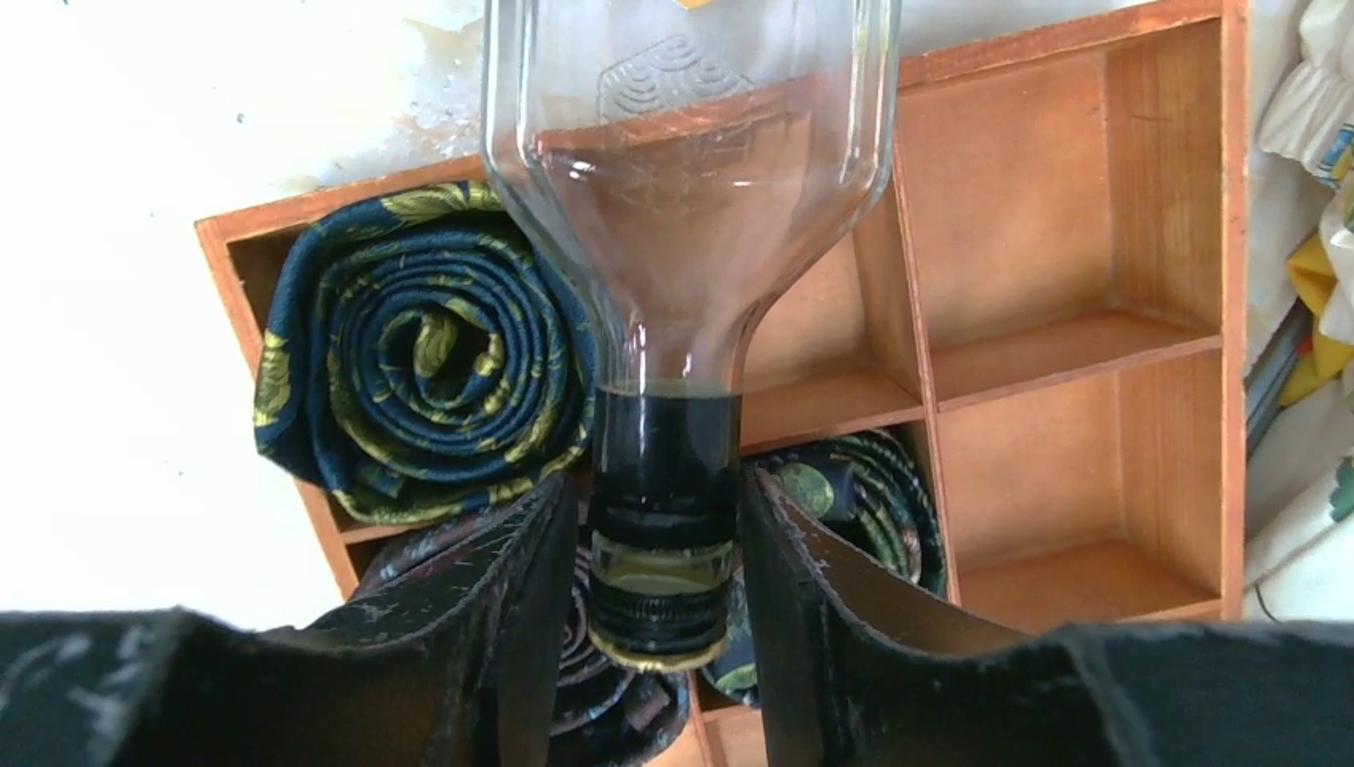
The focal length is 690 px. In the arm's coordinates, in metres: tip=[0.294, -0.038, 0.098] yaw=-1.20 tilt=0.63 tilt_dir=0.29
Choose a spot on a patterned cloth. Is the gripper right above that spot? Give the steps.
Patterned cloth: pixel (425, 392)
Where the gripper would land: (659, 483)
Offset right in the picture ~ -0.060 m
Offset up in the picture ~ 0.009 m
Picture right, in the arm's axes = (cos(yaw), sin(yaw)) = (cos(-1.20), sin(-1.20)) = (0.362, -0.932)
Picture up, in the arm's axes = (-sin(yaw), cos(yaw)) = (0.932, 0.362)
Move = offset right * picture right + offset up * picture up = -0.060 * (0.362, -0.932) + 0.009 * (0.932, 0.362) = (-0.013, 0.059) m
Goal = tip + move = (0.294, -0.038) + (-0.013, 0.059) = (0.281, 0.021) m
Distance to move = sqrt((-0.013)**2 + 0.059**2) = 0.060 m
Lined up (within 0.02 m)? 0.060 >= 0.02, so no
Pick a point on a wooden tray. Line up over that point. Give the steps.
Wooden tray: pixel (1013, 320)
Where the gripper would land: (659, 483)
Offset right in the picture ~ 0.122 m
Offset up in the picture ~ 0.023 m
Picture right, in the arm's axes = (cos(yaw), sin(yaw)) = (cos(-1.20), sin(-1.20)) = (0.362, -0.932)
Picture up, in the arm's axes = (-sin(yaw), cos(yaw)) = (0.932, 0.362)
Move = offset right * picture right + offset up * picture up = 0.122 * (0.362, -0.932) + 0.023 * (0.932, 0.362) = (0.066, -0.105) m
Goal = tip + move = (0.294, -0.038) + (0.066, -0.105) = (0.360, -0.143) m
Distance to move = sqrt(0.066**2 + (-0.105)**2) = 0.124 m
Already lined up (within 0.02 m)? 0.124 >= 0.02, so no
